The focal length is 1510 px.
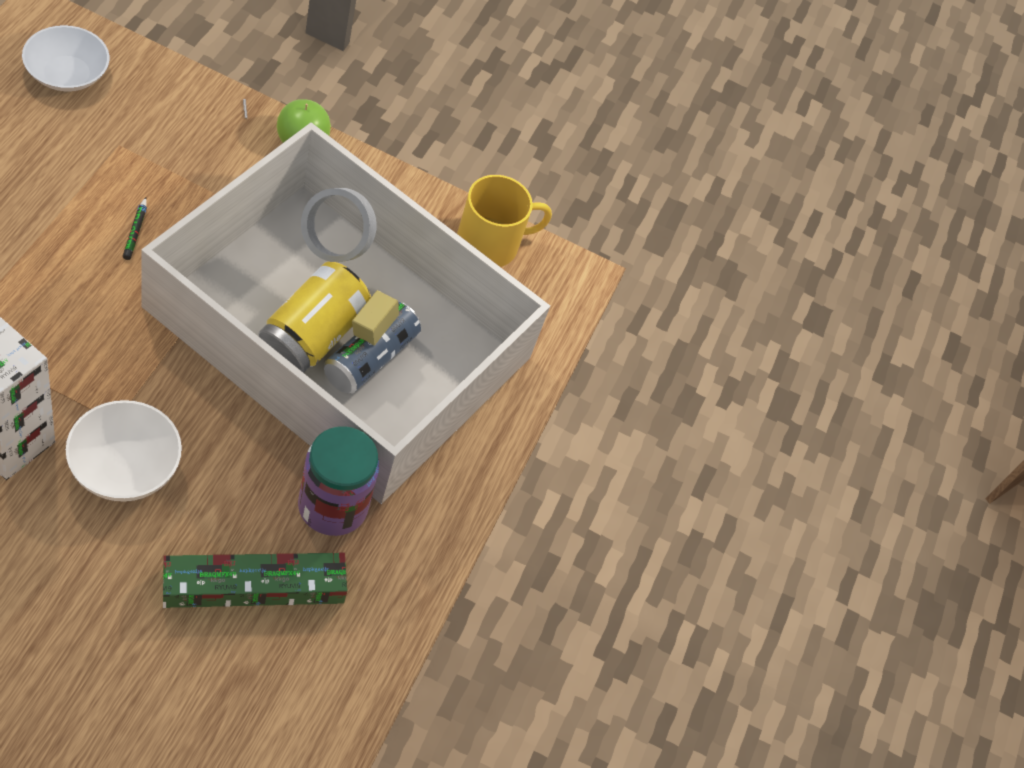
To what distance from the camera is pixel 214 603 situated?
169.9cm

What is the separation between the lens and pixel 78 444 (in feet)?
5.756

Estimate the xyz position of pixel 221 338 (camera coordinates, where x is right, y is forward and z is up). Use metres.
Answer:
(-0.349, 1.810, 0.055)

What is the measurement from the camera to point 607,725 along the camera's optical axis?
2673mm

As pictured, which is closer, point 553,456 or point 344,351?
point 344,351

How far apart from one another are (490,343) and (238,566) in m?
0.468

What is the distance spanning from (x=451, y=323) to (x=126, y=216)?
0.445 metres

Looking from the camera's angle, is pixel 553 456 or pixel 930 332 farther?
pixel 930 332

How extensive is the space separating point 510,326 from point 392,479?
284 millimetres

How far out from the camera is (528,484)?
2902 millimetres

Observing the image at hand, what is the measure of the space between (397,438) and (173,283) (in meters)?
0.329

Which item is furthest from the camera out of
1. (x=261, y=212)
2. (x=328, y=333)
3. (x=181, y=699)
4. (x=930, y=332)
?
(x=930, y=332)

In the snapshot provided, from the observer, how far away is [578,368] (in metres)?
3.071

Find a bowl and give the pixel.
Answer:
[123, 450]

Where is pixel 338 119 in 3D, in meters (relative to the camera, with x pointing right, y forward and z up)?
(-0.379, 3.293, 0.578)

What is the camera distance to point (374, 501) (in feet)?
5.968

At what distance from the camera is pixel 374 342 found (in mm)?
1863

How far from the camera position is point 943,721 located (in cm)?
281.3
